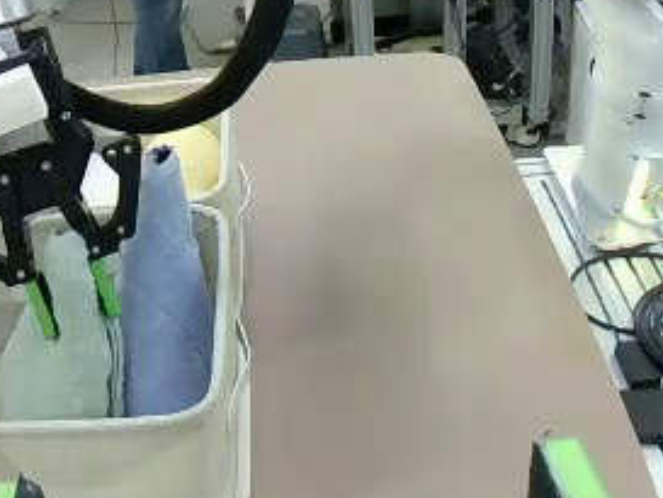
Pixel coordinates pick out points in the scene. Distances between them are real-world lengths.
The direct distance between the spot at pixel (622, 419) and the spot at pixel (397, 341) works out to 0.20 m.
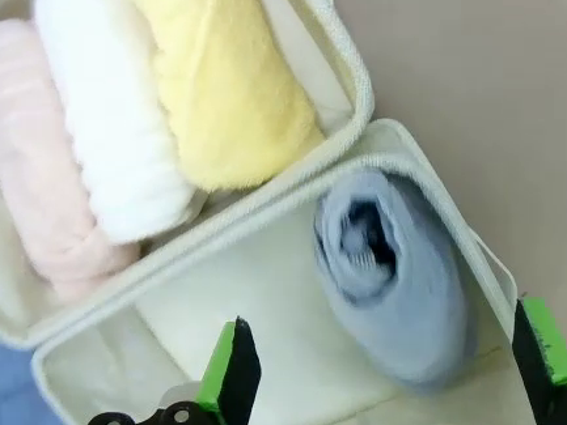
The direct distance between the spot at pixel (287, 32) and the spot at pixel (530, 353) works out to 0.27 m.
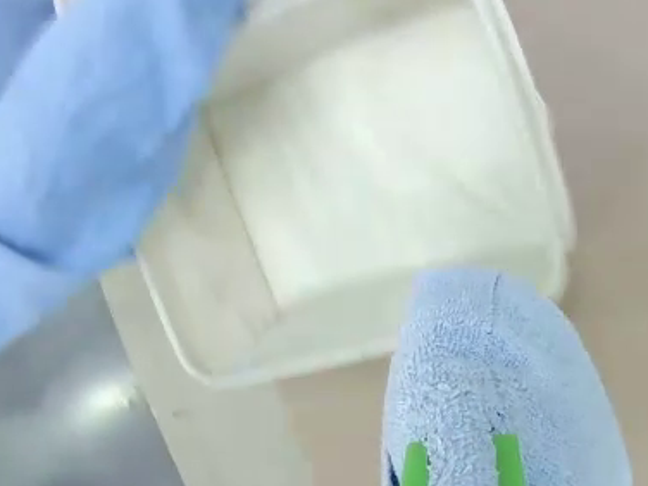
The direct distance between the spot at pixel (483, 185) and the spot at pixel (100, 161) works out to 0.28 m.
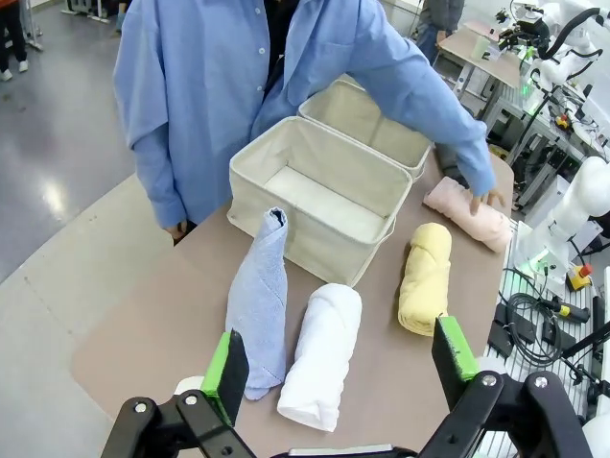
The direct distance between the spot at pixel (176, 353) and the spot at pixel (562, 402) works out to 0.52 m.
